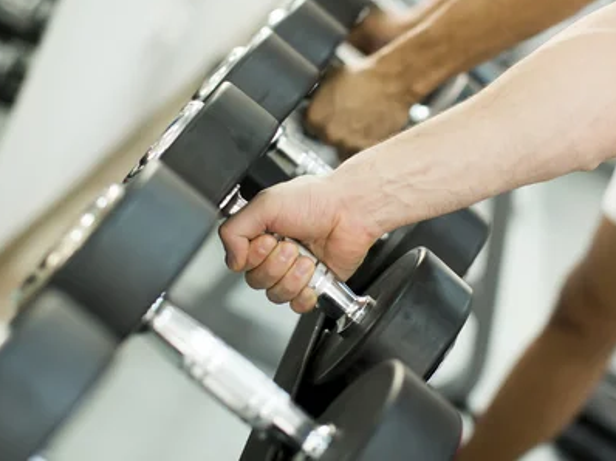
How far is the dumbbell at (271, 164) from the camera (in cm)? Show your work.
Edge pixels: (152, 150), (467, 319)
Physical span ≈ 25.1 cm
Apparent span = sqrt((467 - 152)^2 + (319 - 150)^2) = 357 px
Focal length ≈ 890 px
Distance = focal length * physical span / apparent span = 890 * 25.1 / 357 = 62.6 cm
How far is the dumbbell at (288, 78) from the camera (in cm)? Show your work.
Edge pixels: (225, 59), (463, 276)
Physical span ≈ 28.1 cm
Apparent span = sqrt((463 - 225)^2 + (276 - 59)^2) = 322 px
Distance = focal length * physical span / apparent span = 890 * 28.1 / 322 = 77.7 cm
